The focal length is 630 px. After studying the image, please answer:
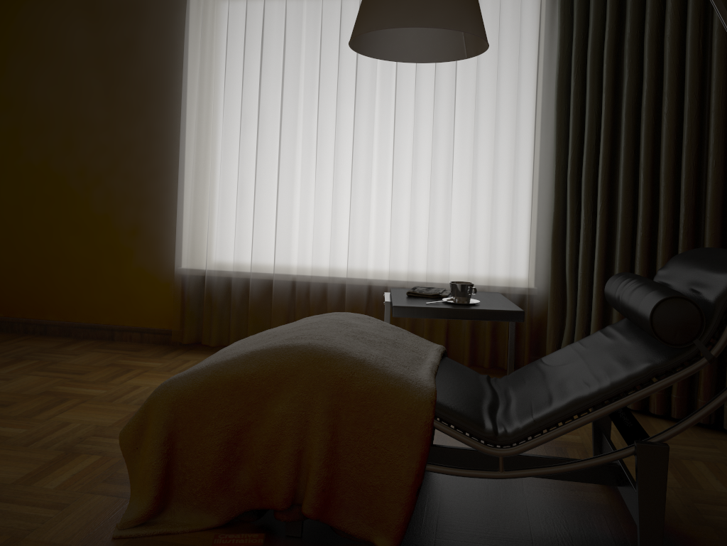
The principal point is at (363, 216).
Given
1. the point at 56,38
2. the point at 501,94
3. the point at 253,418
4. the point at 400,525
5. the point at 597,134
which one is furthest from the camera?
the point at 56,38

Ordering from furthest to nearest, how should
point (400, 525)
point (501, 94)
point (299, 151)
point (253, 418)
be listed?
point (299, 151) → point (501, 94) → point (253, 418) → point (400, 525)

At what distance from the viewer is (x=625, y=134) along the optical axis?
288 cm

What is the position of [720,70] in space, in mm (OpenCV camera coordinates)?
(1475, -602, 2593)

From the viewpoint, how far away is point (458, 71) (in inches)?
135

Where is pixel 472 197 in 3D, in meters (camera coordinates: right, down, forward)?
(0.59, -0.10, 3.39)

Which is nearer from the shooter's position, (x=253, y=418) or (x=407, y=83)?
(x=253, y=418)

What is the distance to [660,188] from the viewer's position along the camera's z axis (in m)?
2.78

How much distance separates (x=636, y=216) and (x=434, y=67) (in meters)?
1.31

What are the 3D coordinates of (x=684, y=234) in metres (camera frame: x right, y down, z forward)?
(1.38, 0.08, 2.69)

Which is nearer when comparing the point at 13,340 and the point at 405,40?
the point at 405,40

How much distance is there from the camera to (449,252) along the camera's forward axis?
3418 millimetres

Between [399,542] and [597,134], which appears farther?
[597,134]

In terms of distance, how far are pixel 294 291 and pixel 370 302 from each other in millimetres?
449

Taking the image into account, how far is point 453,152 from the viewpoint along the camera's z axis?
3415 millimetres

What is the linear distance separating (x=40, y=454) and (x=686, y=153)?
9.09 feet

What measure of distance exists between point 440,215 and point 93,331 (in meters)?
2.28

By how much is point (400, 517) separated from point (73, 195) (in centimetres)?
316

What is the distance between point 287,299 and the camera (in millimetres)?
3603

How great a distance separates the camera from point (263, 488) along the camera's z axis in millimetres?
1683

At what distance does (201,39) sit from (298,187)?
3.41 feet

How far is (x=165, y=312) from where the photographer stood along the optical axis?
151 inches

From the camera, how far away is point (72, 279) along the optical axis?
3944 mm
